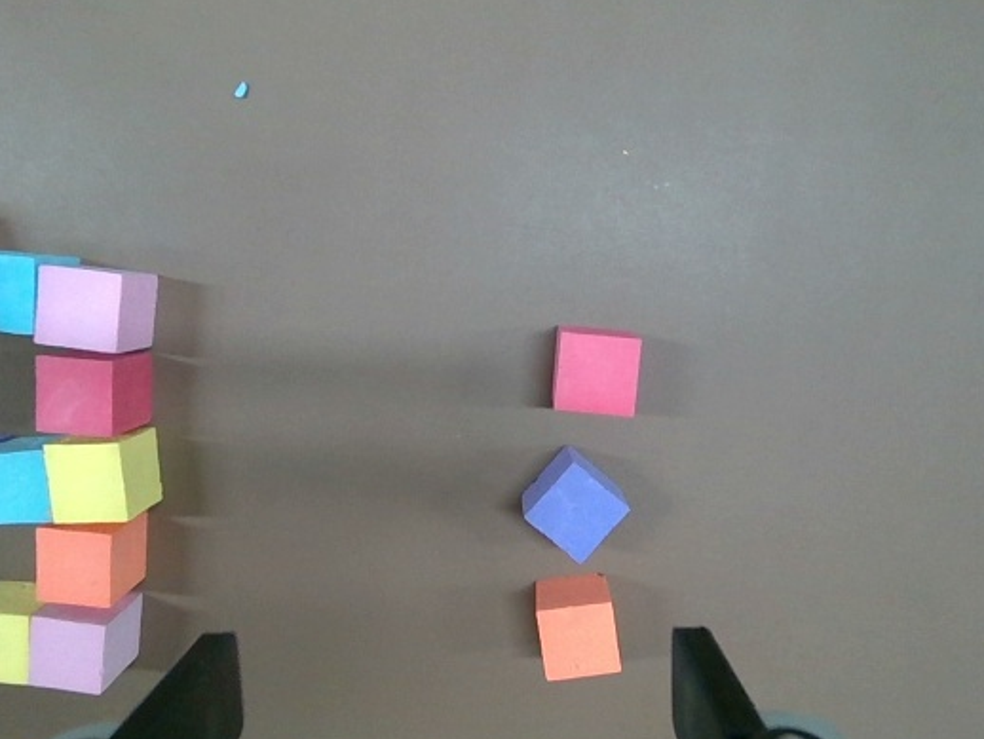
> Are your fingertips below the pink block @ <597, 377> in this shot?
yes
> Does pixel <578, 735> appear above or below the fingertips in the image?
below
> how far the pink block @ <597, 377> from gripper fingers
0.389m
